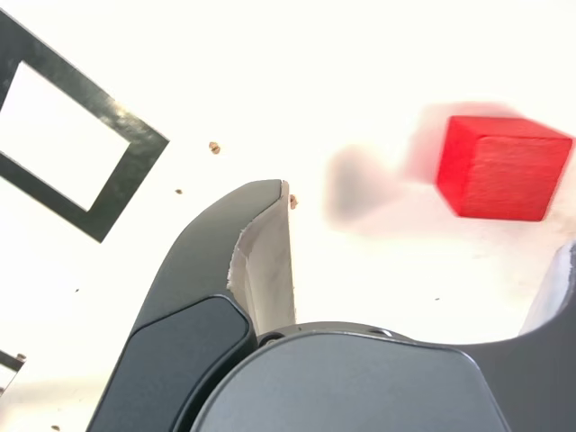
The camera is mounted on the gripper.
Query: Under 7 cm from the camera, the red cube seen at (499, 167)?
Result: no
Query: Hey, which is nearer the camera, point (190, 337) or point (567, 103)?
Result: point (190, 337)
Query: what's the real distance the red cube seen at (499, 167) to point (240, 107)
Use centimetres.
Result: 13.2 cm
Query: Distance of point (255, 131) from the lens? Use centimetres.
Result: 19.9 cm
